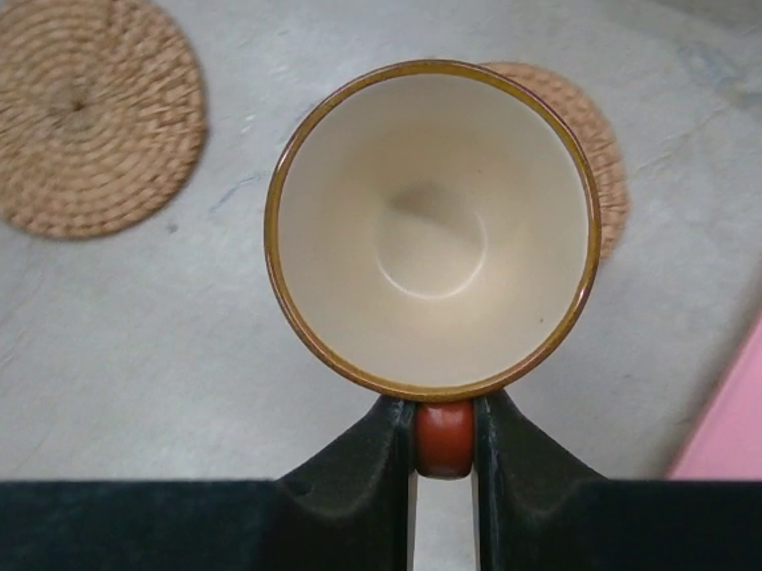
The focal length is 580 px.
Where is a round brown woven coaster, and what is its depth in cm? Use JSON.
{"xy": [74, 105], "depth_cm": 23.2}
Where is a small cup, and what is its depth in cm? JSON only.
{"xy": [434, 211], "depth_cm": 12.5}
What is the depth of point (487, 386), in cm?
11.1
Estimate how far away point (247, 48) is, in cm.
23.7
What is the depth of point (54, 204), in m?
0.23
